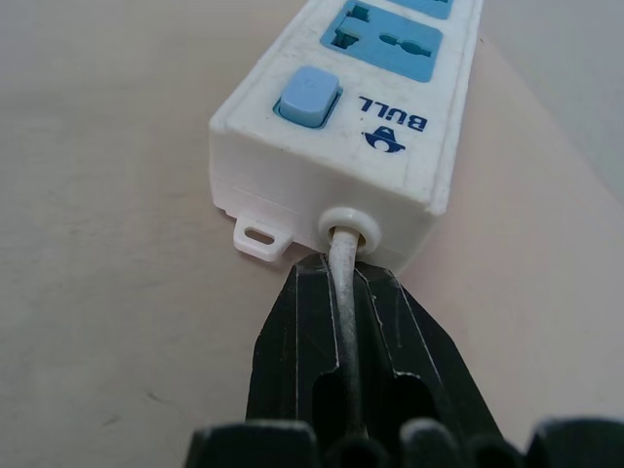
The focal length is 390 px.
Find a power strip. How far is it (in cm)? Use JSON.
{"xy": [336, 134], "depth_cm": 9.3}
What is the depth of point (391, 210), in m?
0.089
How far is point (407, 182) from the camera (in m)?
0.089
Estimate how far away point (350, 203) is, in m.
0.092
